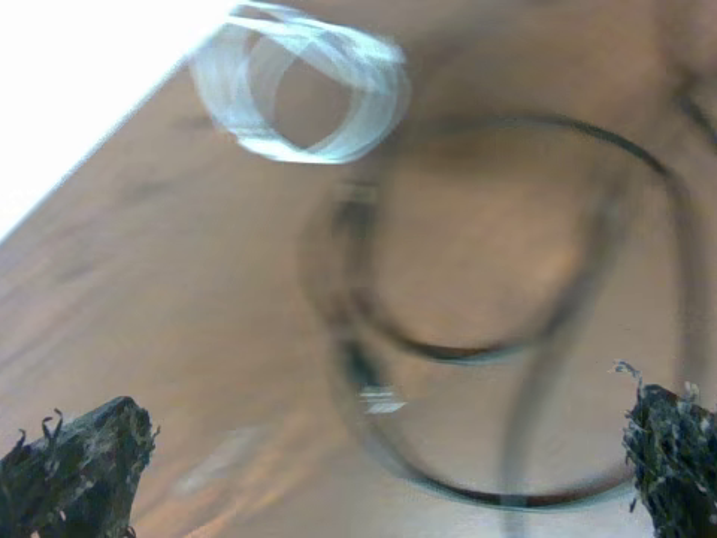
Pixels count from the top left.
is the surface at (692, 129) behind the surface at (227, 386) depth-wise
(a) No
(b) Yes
a
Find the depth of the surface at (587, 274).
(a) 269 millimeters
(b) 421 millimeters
a
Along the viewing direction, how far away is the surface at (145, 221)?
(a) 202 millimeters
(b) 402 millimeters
b
